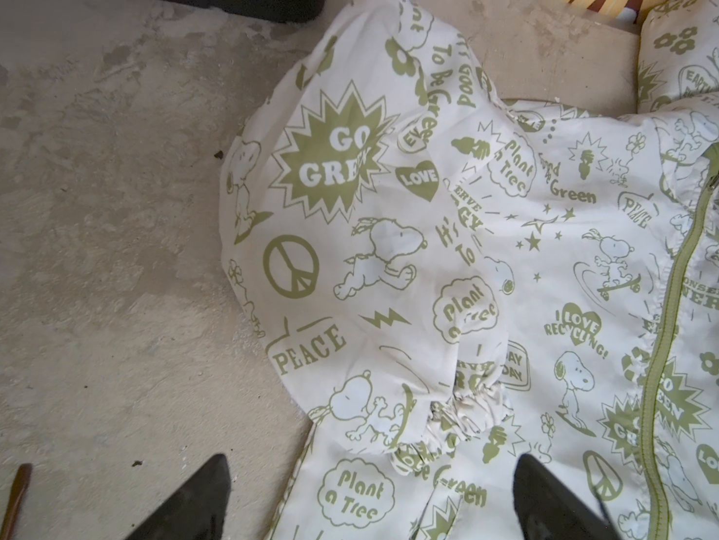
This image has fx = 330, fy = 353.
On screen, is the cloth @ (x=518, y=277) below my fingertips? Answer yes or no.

No.

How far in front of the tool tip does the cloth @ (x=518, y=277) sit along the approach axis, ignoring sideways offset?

17.6 cm.

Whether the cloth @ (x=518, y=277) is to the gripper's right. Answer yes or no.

Yes.

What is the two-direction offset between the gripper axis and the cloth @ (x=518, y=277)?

Right by 11.8 cm; down by 2.3 cm.

